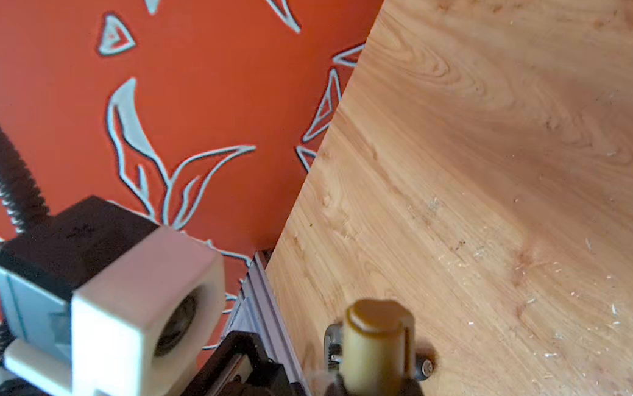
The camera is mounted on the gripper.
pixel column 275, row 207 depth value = 0.66 m
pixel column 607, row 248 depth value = 0.24 m
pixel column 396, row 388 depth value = 0.09 m
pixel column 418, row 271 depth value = 0.38 m
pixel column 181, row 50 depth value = 0.49 m
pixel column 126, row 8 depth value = 0.45 m
